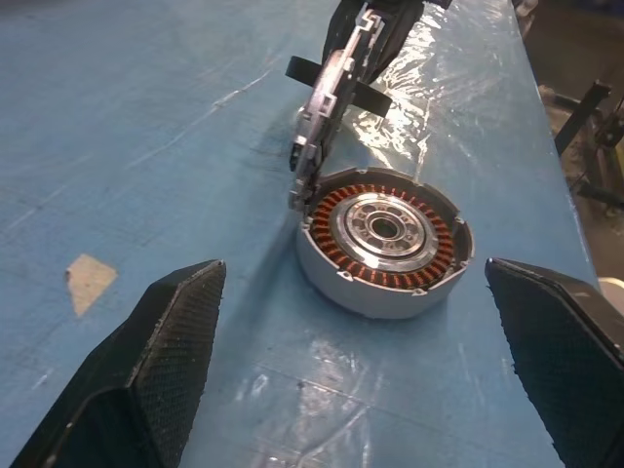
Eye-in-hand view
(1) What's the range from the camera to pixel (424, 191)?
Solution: about 22.9 cm
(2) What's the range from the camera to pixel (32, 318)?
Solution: about 17.5 cm
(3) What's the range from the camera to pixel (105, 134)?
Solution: about 27.6 cm
